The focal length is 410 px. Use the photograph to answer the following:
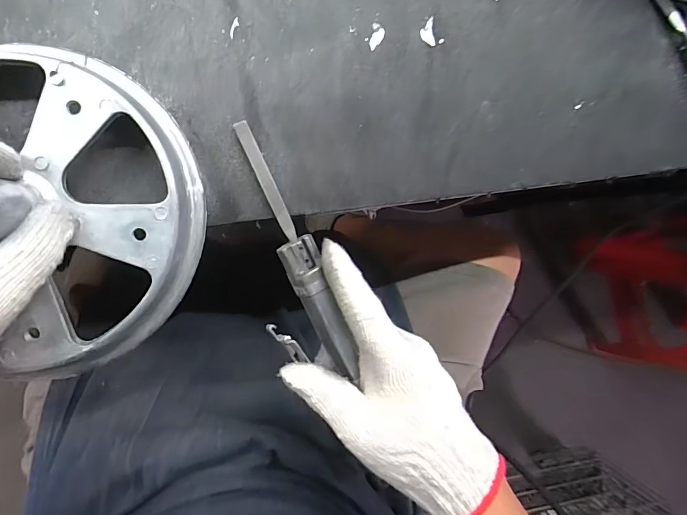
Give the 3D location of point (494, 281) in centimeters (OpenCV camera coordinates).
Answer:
(16.4, 2.4, 49.4)

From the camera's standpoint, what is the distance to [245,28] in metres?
0.274

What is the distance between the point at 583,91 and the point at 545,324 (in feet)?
2.934

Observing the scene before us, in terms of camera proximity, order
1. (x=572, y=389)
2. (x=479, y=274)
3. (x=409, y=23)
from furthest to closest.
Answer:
(x=572, y=389) > (x=479, y=274) > (x=409, y=23)

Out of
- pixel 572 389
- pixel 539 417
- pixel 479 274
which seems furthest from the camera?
pixel 539 417

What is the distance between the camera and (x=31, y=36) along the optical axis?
0.765 ft

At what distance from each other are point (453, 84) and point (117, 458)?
1.307 feet

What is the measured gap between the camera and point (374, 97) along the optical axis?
0.307 m

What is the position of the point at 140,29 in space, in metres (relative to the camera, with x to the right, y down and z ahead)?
(-0.138, -0.156, 0.253)

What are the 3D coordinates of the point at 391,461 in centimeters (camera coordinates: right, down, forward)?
(2.6, 12.3, 27.0)

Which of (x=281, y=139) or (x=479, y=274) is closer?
(x=281, y=139)

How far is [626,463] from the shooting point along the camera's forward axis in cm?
118.6

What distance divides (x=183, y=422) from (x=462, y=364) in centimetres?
29.3

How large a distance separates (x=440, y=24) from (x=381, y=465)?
31.4 centimetres

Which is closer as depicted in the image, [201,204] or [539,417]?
[201,204]

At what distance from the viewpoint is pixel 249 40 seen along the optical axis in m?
0.276

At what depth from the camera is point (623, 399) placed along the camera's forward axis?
1069 millimetres

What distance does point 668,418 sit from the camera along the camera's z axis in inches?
39.00

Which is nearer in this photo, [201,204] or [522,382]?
[201,204]

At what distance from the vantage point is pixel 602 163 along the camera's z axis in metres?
0.368

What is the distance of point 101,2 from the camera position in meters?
0.244

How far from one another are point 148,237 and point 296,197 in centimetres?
10.7

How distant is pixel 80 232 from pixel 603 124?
0.402 m
